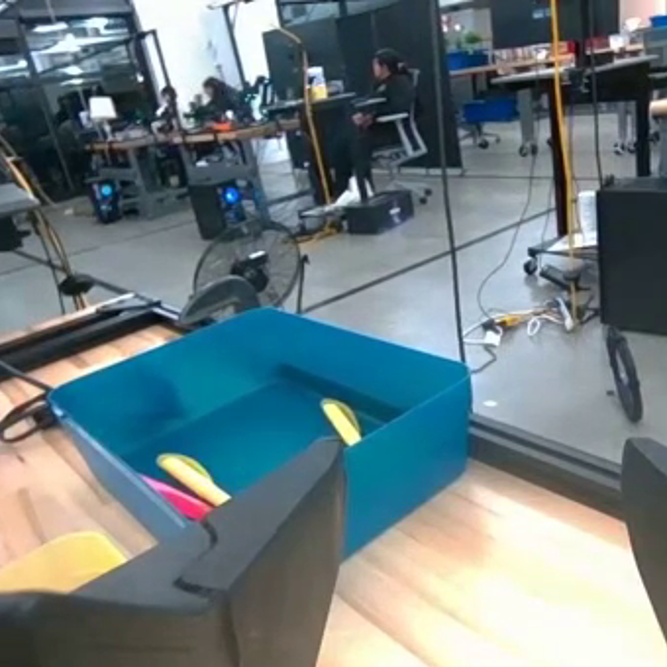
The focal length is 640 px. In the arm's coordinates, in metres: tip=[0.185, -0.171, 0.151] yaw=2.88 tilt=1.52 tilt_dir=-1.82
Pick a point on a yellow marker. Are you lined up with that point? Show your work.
Yellow marker: pixel (179, 463)
Spot straight below the gripper: below the picture
Gap right in the picture ≈ -0.200 m
Gap up in the picture ≈ 0.272 m
Picture right, in the arm's axes = (cos(yaw), sin(yaw)) = (cos(2.88), sin(2.88)) = (-0.966, 0.259)
Picture up, in the arm's axes = (-sin(yaw), cos(yaw)) = (-0.259, -0.966)
Move = gap right · picture right + gap up · picture up = -0.200 · (-0.966, 0.259) + 0.272 · (-0.259, -0.966) = (0.123, -0.315) m
Goal = tip + move = (0.185, -0.171) + (0.123, -0.315) = (0.308, -0.486) m
Distance to move = √(0.123² + (-0.315)²) = 0.338 m
Lined up (within 0.02 m)? 0.338 ≥ 0.02, so no
